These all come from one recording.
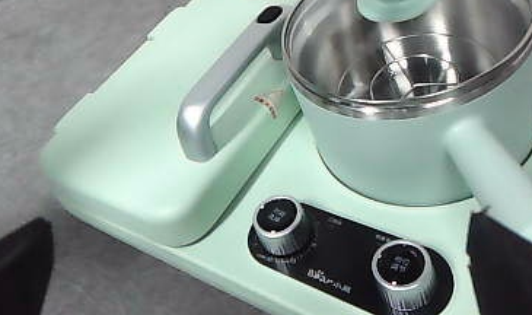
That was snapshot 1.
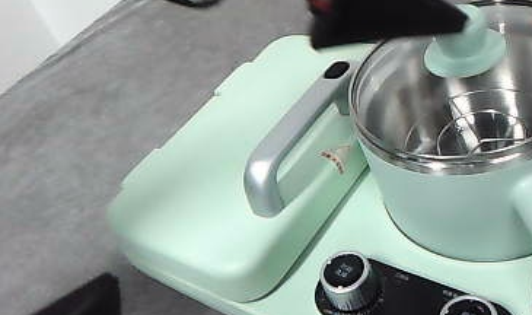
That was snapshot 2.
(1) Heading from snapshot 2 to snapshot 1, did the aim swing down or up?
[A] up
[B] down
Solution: [B] down
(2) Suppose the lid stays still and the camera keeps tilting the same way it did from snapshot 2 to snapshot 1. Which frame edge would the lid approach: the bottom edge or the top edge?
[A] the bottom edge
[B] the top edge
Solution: [B] the top edge
